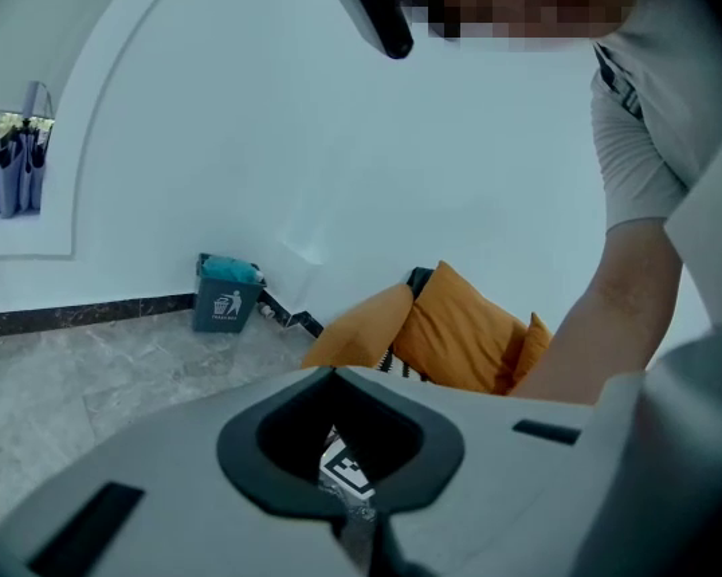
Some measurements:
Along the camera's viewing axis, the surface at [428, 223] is 86.5 cm out.
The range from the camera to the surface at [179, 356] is 55.2 cm.
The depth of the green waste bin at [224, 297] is 68.8 cm.
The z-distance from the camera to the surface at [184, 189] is 45.1 cm.
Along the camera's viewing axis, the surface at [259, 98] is 44.7 cm out.
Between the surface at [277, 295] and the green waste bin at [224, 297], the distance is 40.3 cm.
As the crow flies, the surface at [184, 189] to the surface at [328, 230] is 67.7 cm.
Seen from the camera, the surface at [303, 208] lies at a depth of 98.4 cm.
